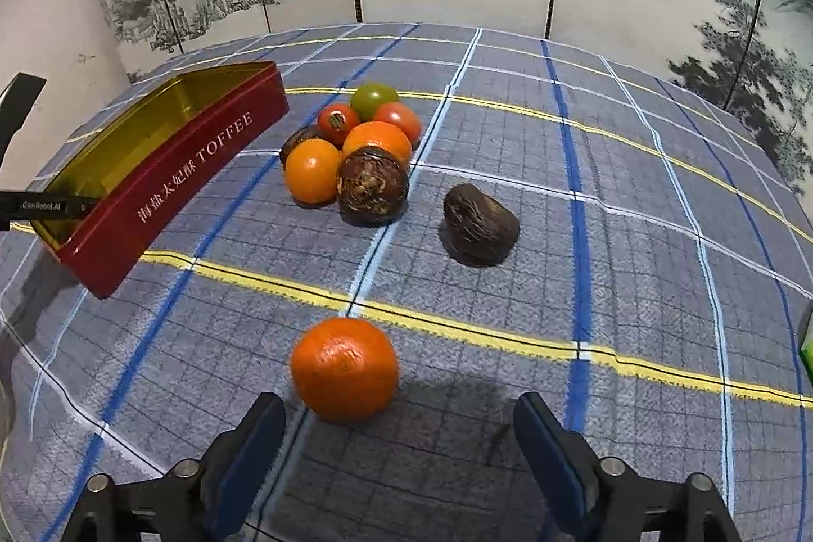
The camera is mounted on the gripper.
Q: Which sits further from the lens, the orange fruit at 344,367 or the green fruit at 369,95?
A: the green fruit
Q: Teleop here, how wide is the orange fruit at 344,367 so I can set the jaws? (Unit: cm) A rough figure will do.
A: 4 cm
